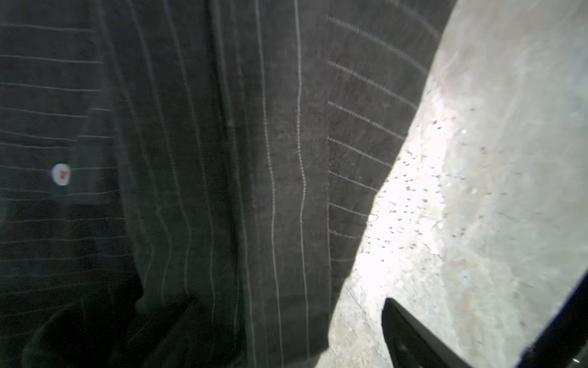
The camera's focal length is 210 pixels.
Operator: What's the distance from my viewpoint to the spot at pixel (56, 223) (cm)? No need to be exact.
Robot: ~12 centimeters
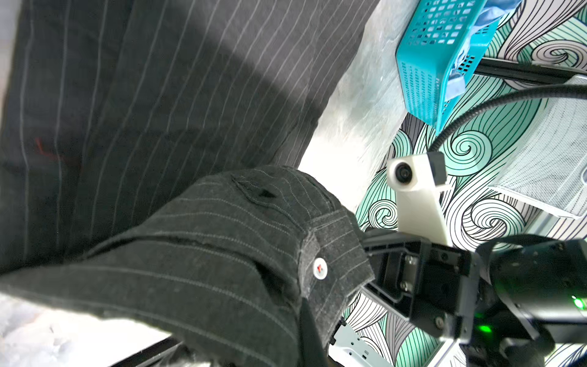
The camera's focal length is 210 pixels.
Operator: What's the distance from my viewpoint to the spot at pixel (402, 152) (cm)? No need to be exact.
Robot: ~73 centimeters
